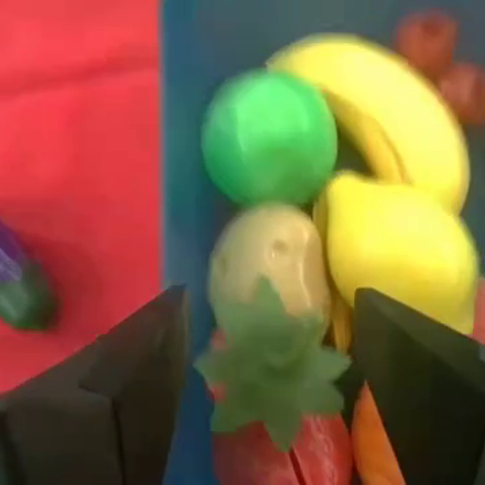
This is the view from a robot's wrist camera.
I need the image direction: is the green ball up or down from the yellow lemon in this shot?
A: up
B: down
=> A
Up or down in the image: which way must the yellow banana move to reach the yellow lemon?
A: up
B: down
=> B
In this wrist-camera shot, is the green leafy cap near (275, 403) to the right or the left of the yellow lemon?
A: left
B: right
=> A
